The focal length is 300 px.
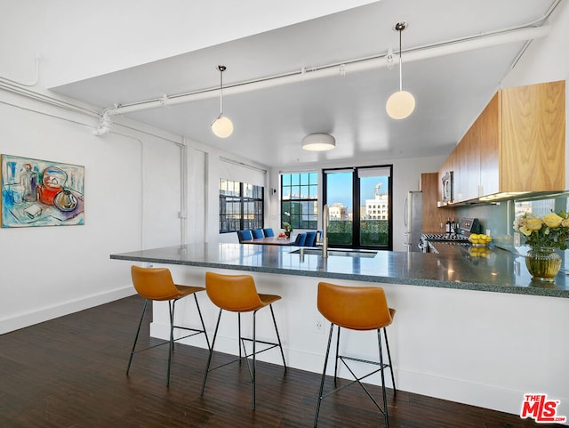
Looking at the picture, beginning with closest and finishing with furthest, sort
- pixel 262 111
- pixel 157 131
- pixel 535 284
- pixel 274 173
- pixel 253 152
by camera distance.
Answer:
1. pixel 535 284
2. pixel 262 111
3. pixel 157 131
4. pixel 253 152
5. pixel 274 173

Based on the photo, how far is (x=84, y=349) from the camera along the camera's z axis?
285 cm

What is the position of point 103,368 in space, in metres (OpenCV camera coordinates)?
(-1.51, 1.29, 2.49)

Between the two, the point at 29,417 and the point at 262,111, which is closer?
the point at 29,417

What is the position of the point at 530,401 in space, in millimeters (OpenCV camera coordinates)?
(1553, 1185, 1890)

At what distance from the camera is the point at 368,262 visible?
239 centimetres

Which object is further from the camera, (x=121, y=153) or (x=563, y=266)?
(x=121, y=153)

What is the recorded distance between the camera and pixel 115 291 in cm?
446

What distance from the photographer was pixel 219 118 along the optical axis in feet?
9.37

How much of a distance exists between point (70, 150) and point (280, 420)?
157 inches

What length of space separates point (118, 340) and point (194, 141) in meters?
4.04

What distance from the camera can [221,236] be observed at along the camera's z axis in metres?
7.07

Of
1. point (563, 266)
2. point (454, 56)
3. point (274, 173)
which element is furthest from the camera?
point (274, 173)

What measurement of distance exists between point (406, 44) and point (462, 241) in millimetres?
3263

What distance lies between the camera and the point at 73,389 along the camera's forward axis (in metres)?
2.21

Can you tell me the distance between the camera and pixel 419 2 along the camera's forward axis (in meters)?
2.01

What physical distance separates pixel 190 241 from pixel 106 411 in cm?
421

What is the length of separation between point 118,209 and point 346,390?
3.97 m

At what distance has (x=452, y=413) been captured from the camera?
1933 mm

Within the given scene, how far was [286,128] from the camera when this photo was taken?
5051mm

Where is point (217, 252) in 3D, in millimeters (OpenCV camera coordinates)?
(-659, 375, 2936)

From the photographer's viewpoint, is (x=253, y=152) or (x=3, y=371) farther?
(x=253, y=152)

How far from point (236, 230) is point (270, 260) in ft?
17.6
